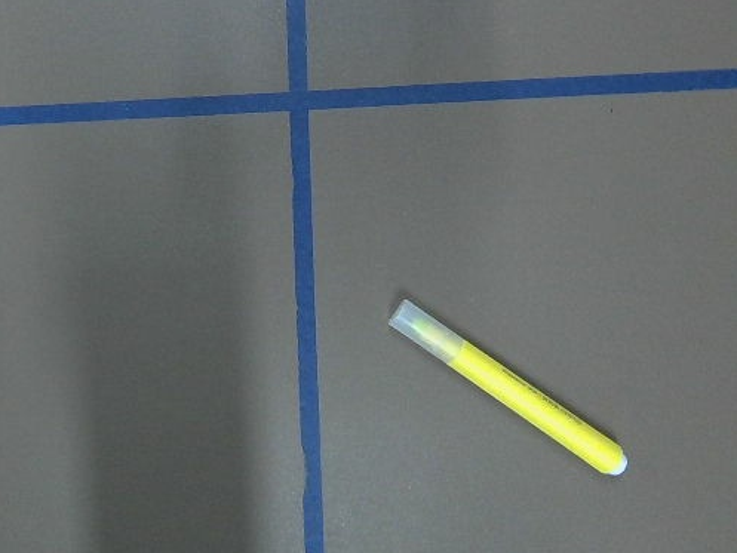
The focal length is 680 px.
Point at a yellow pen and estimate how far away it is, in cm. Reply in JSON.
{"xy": [490, 375], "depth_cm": 34.3}
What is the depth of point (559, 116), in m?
0.352
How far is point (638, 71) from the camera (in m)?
0.349
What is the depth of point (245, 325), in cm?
36.1
